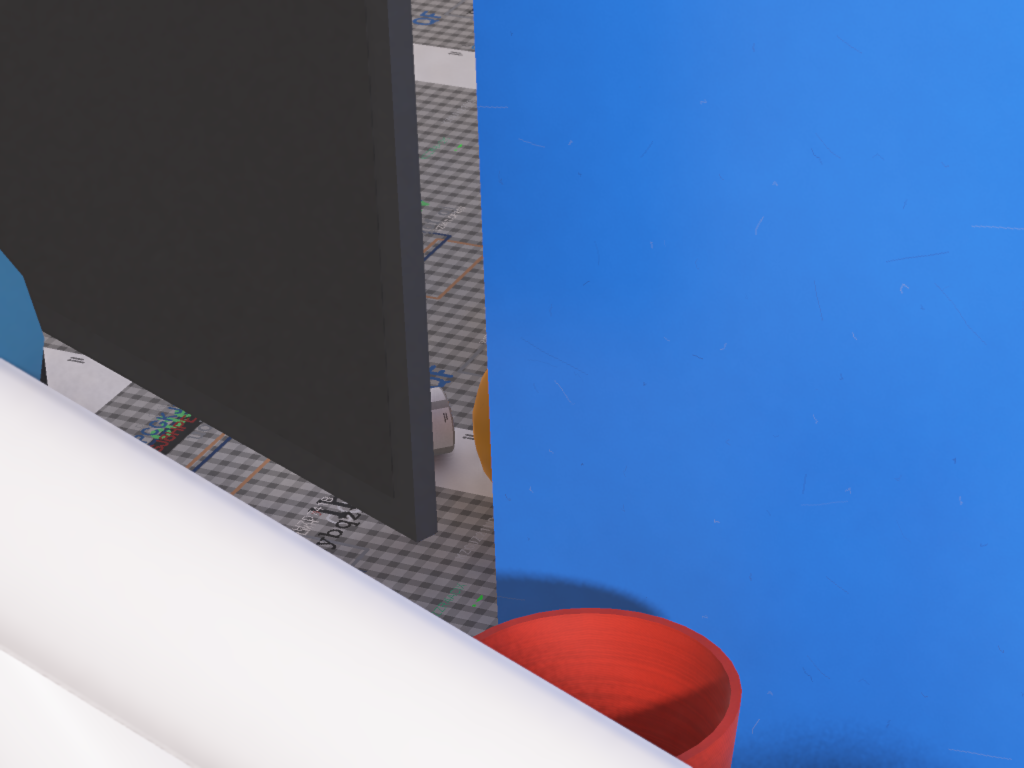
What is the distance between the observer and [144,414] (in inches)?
47.73

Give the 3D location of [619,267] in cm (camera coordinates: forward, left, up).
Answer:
(88.2, -3.1, 3.4)

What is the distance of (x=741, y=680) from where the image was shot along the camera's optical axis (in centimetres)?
92.2

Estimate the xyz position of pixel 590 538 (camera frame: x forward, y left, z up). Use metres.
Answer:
(0.933, -0.024, -0.048)

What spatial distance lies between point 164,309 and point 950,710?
26.7 cm

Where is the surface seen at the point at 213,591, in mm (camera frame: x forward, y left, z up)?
(593, 59, -41)

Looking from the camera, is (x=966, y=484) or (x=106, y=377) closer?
(x=966, y=484)

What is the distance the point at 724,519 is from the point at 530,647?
0.07 m

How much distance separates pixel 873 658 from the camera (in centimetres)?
88.9

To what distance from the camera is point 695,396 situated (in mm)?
886

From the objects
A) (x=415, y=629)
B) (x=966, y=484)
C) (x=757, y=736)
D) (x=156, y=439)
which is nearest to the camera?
(x=415, y=629)

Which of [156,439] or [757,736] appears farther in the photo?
[156,439]

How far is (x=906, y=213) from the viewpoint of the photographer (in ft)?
2.68

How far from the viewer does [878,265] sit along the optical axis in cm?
83.0

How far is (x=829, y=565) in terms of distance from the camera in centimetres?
88.4

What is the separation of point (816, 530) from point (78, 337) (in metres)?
0.26

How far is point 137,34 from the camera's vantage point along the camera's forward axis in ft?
2.90

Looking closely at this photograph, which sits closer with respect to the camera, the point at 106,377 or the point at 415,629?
the point at 415,629

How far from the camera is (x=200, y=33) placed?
0.86 metres

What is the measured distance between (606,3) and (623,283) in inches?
3.41

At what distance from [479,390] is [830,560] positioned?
0.837 ft

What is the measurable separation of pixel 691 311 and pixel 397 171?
11.0 cm

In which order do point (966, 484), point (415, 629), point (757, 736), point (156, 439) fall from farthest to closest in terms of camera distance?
point (156, 439) > point (757, 736) > point (966, 484) > point (415, 629)
